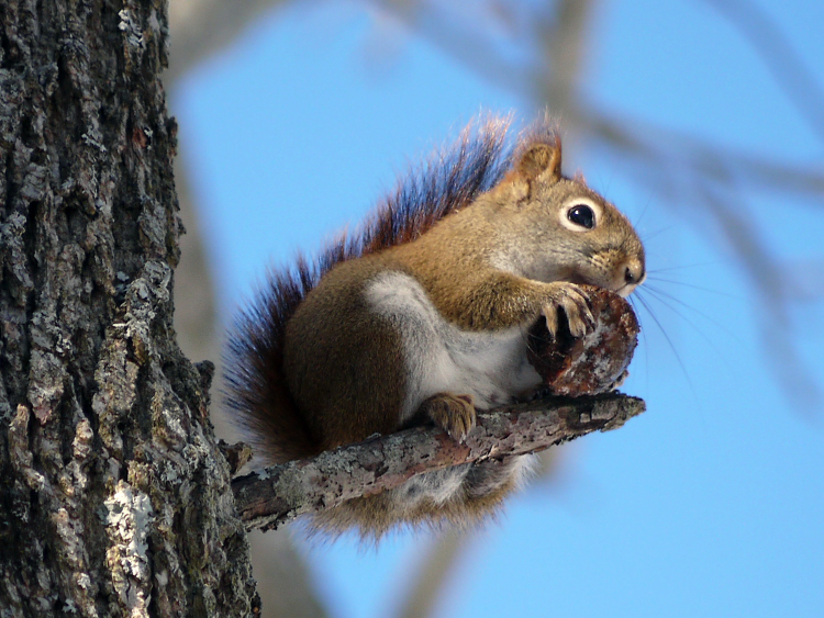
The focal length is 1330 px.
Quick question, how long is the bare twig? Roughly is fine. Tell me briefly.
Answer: 12 centimetres, roughly.
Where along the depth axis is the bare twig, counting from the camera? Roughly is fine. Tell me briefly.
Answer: Maybe 41 centimetres.
